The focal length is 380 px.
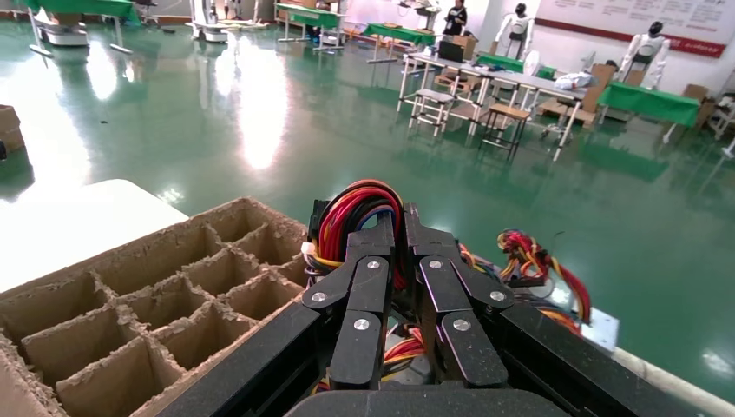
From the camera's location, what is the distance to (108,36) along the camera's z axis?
588.4 cm

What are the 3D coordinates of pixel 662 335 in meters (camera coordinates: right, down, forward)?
(1.797, 0.775, 2.257)

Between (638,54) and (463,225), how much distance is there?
521.1cm

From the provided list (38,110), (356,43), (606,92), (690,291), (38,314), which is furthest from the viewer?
(356,43)

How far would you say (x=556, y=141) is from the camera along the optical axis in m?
5.344

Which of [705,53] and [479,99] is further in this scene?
[705,53]

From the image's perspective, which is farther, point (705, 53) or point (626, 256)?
point (705, 53)

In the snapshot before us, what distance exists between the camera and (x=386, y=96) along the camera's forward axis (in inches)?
226.74

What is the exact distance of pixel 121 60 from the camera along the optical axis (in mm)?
4997

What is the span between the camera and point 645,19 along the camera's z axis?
6.349m

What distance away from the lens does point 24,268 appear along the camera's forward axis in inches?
33.02

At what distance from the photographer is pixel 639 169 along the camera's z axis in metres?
4.921

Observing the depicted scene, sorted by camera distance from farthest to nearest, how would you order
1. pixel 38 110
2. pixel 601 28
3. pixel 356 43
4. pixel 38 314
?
pixel 356 43
pixel 601 28
pixel 38 110
pixel 38 314

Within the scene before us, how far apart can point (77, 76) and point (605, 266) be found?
5510mm

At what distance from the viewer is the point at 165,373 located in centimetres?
43.4

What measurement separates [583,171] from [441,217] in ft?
8.372

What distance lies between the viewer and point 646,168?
4976 millimetres

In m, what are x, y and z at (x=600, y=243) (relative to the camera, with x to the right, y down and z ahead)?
(1.921, 0.291, 3.084)

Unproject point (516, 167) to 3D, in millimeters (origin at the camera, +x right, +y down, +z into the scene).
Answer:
(1666, -460, 4203)

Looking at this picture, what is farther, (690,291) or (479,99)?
(479,99)

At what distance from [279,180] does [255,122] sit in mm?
1256

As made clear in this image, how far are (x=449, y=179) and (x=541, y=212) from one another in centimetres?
87.4

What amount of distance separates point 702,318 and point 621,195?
6.285ft
